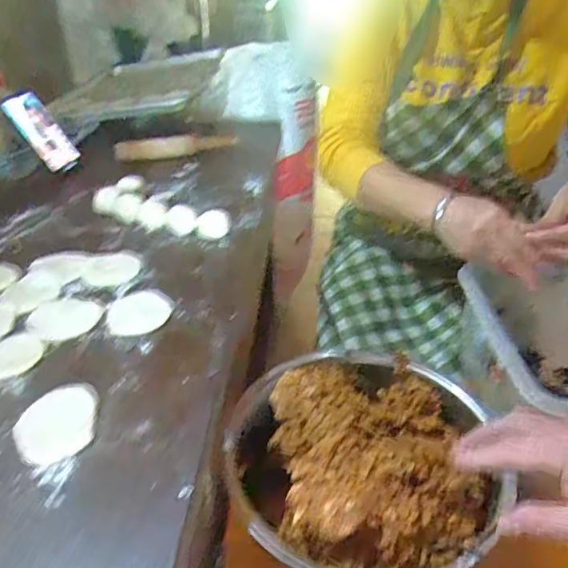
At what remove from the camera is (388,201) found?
0.73 metres

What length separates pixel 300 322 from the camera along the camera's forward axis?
1.61 meters

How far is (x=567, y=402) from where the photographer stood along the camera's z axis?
0.49 metres

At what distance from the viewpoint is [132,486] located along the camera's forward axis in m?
0.41

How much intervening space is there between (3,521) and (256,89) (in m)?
1.27

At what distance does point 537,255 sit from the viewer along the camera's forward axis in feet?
2.06

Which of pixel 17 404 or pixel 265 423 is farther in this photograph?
pixel 265 423

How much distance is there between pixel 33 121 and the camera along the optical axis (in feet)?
3.31

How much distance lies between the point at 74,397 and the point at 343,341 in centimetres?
44.4

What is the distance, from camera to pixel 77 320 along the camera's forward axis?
603 millimetres

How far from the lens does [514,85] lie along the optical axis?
792 mm

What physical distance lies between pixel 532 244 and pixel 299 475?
1.250ft

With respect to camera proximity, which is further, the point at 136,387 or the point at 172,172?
the point at 172,172

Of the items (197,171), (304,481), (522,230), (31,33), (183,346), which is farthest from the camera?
(31,33)

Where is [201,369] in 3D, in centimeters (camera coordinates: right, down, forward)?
(-8.4, 8.7, 53.2)

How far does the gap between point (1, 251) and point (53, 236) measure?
7.4 centimetres

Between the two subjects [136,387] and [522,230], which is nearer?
[136,387]

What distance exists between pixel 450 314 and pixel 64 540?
63.7 cm

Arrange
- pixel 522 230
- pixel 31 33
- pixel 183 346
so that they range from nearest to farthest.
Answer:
pixel 183 346
pixel 522 230
pixel 31 33

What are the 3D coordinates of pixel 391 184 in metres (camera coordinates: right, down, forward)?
(0.149, -0.139, 0.723)

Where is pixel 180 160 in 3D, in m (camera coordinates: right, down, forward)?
(-0.218, -0.260, 1.096)

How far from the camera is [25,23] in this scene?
126.7 centimetres

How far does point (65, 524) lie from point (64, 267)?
39.8 cm
